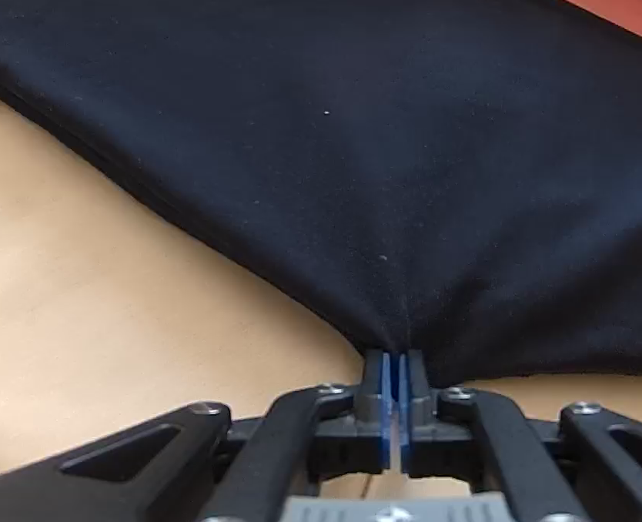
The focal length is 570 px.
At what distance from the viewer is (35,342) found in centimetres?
15.0

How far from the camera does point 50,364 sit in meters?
0.15

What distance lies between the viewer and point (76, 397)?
14.3 centimetres

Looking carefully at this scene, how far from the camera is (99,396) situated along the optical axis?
144mm

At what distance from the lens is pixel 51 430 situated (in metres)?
0.14

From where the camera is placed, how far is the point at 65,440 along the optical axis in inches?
5.35

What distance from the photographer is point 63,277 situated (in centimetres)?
16.1

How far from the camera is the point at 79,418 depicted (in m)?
0.14
